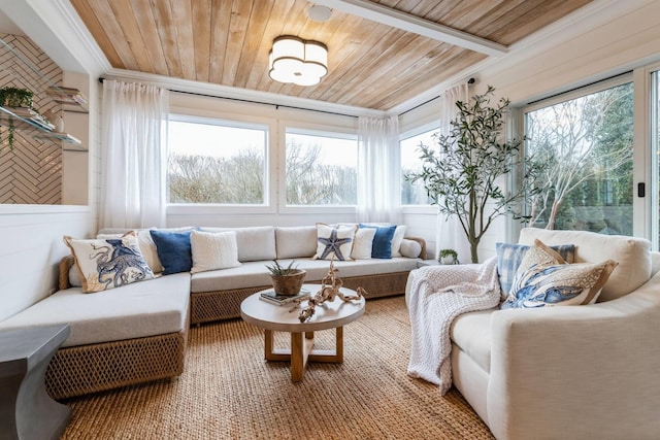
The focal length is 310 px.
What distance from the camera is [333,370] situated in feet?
6.46

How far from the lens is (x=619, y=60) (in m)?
2.17

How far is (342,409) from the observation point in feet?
5.18

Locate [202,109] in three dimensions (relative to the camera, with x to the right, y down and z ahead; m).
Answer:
(-1.53, -1.33, 3.71)

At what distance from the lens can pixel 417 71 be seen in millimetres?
3314

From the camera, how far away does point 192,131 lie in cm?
377

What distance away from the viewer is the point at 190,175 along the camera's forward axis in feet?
12.2

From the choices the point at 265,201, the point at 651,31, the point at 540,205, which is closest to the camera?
the point at 651,31

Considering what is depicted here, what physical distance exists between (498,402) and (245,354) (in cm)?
159

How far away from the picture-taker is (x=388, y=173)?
455cm

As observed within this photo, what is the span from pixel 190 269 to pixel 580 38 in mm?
3817

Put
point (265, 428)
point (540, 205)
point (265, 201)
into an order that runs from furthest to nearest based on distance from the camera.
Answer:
point (265, 201), point (540, 205), point (265, 428)

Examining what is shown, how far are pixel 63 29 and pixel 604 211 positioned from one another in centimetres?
438

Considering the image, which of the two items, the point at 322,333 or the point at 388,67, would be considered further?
the point at 388,67

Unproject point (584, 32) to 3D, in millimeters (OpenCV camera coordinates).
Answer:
(1958, -1446, 2371)

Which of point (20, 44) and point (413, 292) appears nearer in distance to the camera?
point (413, 292)

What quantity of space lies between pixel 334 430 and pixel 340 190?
3.46 m

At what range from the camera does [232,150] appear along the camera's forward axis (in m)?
3.96

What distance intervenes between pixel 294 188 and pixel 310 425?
316cm

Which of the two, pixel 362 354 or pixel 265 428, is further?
pixel 362 354

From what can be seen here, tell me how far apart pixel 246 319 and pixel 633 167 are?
284 centimetres

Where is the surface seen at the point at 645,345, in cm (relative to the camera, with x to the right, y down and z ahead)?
(127, 51, 124)

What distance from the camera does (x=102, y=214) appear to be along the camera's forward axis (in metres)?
3.21
